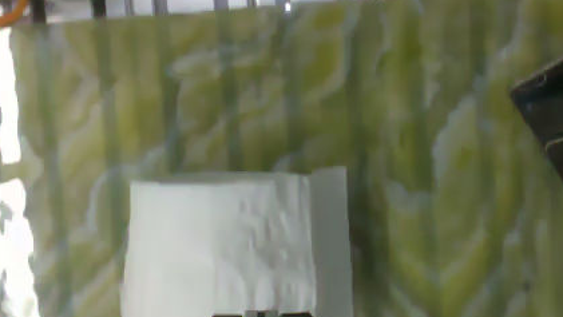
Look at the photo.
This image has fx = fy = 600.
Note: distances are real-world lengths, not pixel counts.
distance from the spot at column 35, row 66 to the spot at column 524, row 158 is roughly 30.9 centimetres
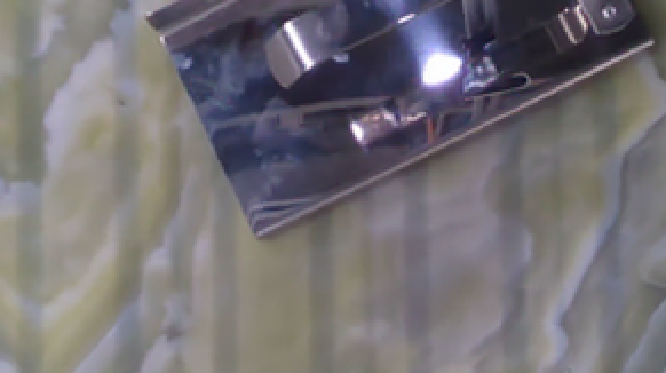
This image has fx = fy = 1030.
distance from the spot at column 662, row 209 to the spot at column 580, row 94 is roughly 5.8 centimetres
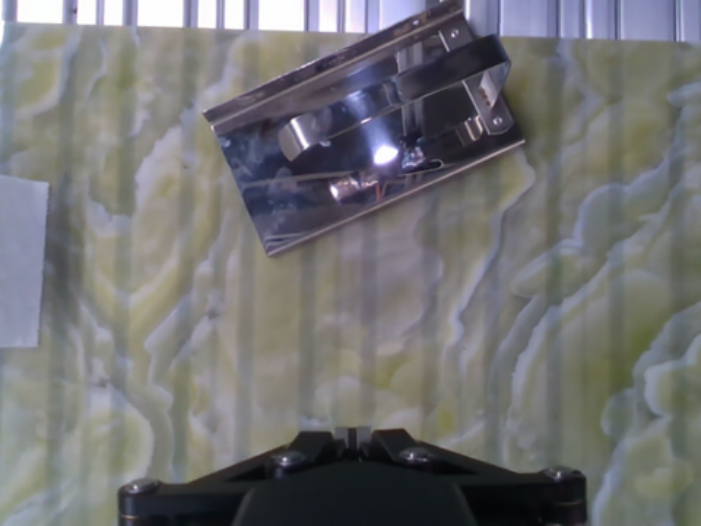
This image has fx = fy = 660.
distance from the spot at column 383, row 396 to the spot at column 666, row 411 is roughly 18.1 centimetres
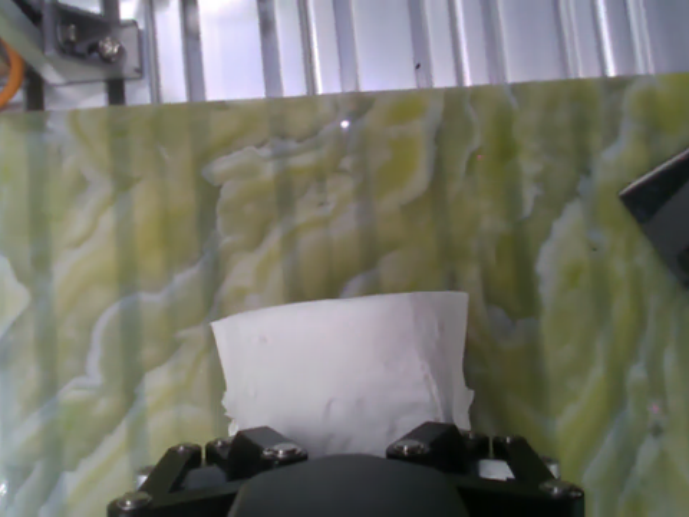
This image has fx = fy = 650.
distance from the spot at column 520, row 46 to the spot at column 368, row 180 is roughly 11.1 centimetres
